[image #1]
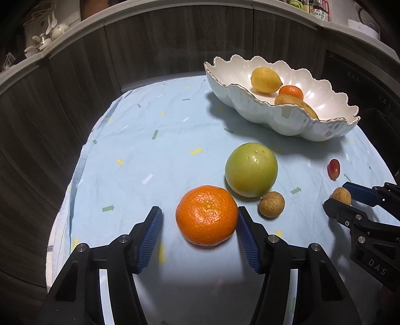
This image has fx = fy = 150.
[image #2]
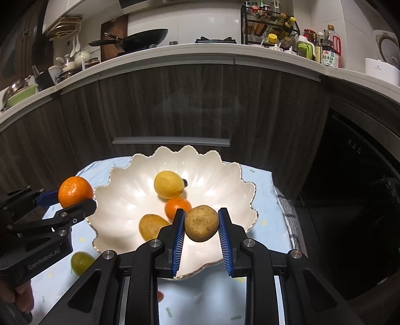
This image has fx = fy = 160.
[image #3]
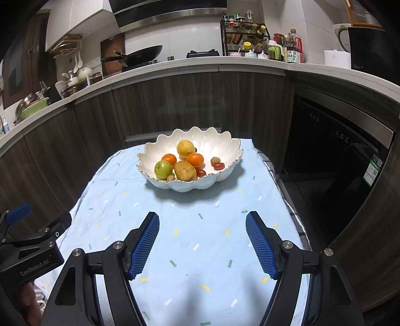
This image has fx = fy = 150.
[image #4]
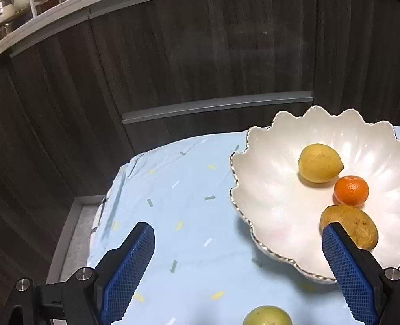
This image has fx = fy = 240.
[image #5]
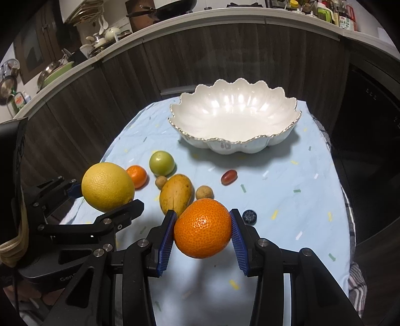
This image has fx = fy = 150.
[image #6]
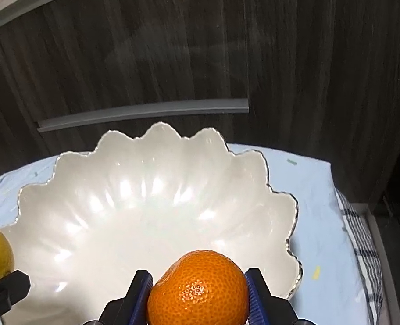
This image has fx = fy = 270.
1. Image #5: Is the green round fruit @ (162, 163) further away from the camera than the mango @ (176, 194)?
yes
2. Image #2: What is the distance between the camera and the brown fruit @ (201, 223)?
The brown fruit @ (201, 223) lies at roughly 10.0 centimeters from the camera.
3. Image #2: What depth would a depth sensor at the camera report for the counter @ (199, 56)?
The counter @ (199, 56) has a depth from the camera of 47.6 centimeters.
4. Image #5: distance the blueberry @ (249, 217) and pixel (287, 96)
The distance separating the blueberry @ (249, 217) and pixel (287, 96) is roughly 69.3 centimeters.
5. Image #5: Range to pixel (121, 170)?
The distance between the lens and pixel (121, 170) is 14.1 centimeters.
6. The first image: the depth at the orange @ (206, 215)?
Along the camera's viewing axis, the orange @ (206, 215) is 9.3 centimeters out.
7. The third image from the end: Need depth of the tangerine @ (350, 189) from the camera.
Measured from the camera, the tangerine @ (350, 189) is 25.4 centimeters away.
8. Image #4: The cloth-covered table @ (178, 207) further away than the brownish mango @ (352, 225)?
yes
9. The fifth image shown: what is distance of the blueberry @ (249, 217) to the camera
Looking through the camera, the blueberry @ (249, 217) is about 19.6 centimeters away.
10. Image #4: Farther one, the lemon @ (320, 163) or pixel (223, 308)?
As for the lemon @ (320, 163) and pixel (223, 308), the farther away is the lemon @ (320, 163).
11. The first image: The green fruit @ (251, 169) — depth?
Along the camera's viewing axis, the green fruit @ (251, 169) is 11.2 centimeters out.
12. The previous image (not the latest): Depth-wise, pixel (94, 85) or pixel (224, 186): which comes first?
Measured from the camera, the closer of pixel (94, 85) and pixel (224, 186) is pixel (224, 186).
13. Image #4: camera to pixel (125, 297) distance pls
The camera sees pixel (125, 297) at a depth of 7.8 centimeters.
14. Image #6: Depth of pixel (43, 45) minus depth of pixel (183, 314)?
Pixel (43, 45) is farther from the camera than pixel (183, 314) by 44.3 centimeters.
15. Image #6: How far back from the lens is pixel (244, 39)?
The z-distance from the camera to pixel (244, 39) is 50.0 centimeters.
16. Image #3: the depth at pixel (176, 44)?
The z-distance from the camera to pixel (176, 44) is 92.7 centimeters.
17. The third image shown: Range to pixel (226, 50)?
The distance from the camera to pixel (226, 50) is 79.6 centimeters.
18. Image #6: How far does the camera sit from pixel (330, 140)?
From where the picture was taken, pixel (330, 140) is about 62.5 centimeters away.
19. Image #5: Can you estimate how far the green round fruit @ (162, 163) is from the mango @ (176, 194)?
distance from the mango @ (176, 194) to the green round fruit @ (162, 163) is roughly 7.5 centimeters
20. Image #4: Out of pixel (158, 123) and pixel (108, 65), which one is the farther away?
Of pixel (158, 123) and pixel (108, 65), the one farther from the camera is pixel (158, 123).
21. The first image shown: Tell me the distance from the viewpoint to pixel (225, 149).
Seen from the camera, pixel (225, 149) lies at a depth of 17.5 centimeters.
